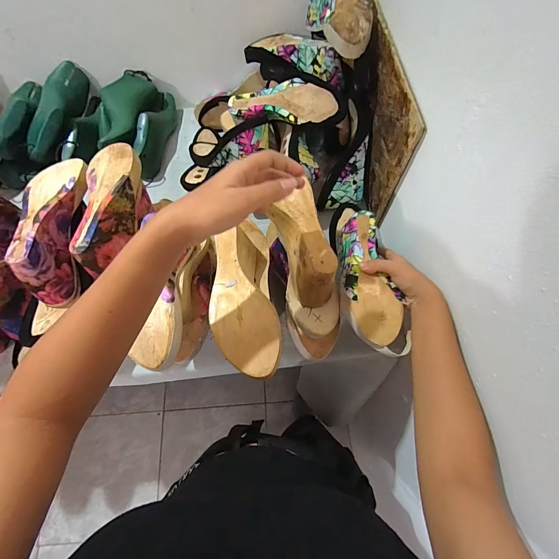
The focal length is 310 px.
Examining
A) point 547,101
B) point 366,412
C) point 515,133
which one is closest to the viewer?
point 547,101

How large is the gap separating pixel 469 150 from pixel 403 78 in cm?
20.5

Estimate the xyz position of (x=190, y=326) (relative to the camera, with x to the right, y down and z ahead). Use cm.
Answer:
(-14.0, 7.4, 49.2)

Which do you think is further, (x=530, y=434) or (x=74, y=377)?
(x=530, y=434)

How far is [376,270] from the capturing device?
436 mm

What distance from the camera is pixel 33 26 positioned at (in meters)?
0.673

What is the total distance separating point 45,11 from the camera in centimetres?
65.7

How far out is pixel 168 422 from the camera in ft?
4.060

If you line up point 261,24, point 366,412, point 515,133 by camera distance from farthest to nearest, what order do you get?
point 366,412, point 261,24, point 515,133

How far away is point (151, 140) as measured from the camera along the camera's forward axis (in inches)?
28.89

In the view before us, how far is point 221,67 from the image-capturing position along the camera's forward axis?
773 mm

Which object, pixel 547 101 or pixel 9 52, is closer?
pixel 547 101

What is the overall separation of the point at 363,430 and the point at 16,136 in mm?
1167

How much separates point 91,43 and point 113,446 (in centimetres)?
130.5

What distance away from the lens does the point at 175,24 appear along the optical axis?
0.684 metres

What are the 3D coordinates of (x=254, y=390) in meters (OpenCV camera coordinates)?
(-0.102, 0.452, 1.276)

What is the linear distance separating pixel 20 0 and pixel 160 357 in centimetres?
80.6

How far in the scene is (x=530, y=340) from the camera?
0.955 feet

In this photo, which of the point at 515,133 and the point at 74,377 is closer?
the point at 74,377

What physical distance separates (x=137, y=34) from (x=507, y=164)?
802 millimetres

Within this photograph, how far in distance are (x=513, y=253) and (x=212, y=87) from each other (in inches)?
31.15

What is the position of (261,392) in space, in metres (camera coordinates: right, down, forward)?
(-0.074, 0.458, 1.269)

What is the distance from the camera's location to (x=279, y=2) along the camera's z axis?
2.309 feet
